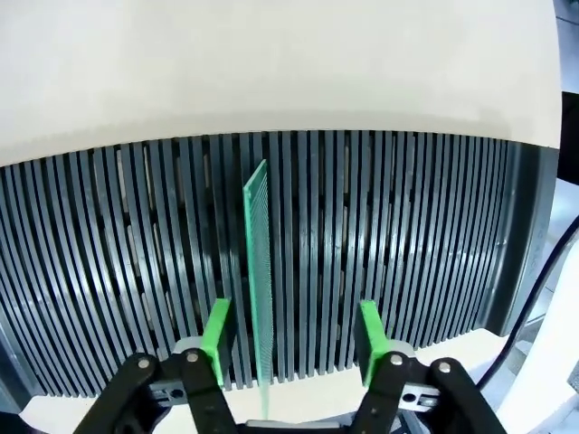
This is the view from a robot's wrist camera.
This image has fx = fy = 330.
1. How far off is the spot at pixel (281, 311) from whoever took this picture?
20.5 centimeters, roughly.
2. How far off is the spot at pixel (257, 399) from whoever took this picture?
25.2 centimeters, roughly.
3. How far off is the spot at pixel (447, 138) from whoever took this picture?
19.4 centimeters, roughly.
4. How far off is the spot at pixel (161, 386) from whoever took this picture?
8.9 centimeters, roughly.
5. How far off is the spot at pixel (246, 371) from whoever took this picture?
21.6 centimeters, roughly.
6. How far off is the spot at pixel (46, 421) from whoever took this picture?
21.2 centimeters, roughly.
